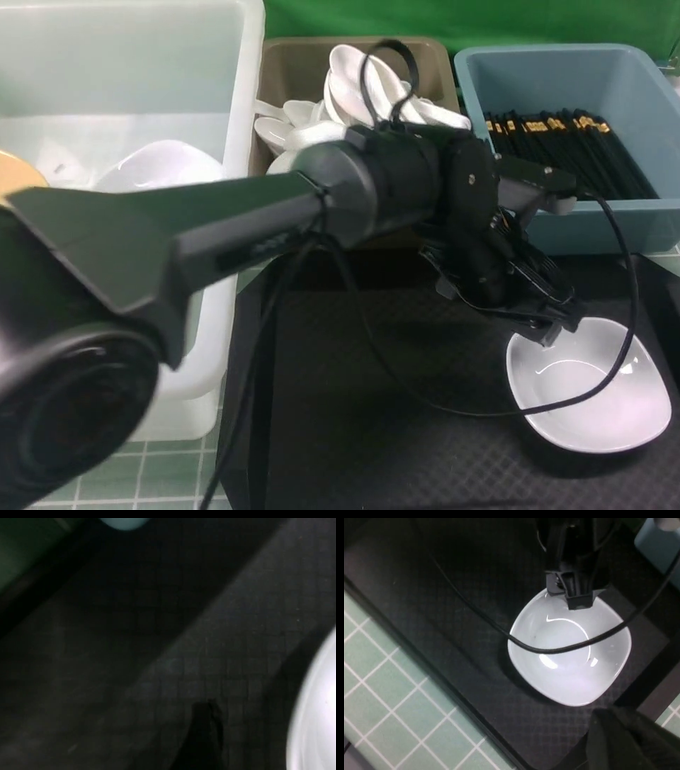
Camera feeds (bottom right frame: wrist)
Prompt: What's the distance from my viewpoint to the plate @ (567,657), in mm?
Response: 388 mm

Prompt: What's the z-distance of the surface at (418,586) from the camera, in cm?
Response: 37.9 cm

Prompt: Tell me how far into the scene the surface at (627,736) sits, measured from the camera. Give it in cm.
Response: 9.4 cm

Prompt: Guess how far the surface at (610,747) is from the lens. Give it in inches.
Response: 3.5 in

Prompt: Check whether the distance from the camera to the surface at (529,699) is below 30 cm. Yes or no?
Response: No

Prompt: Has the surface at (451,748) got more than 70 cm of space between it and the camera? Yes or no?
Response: No

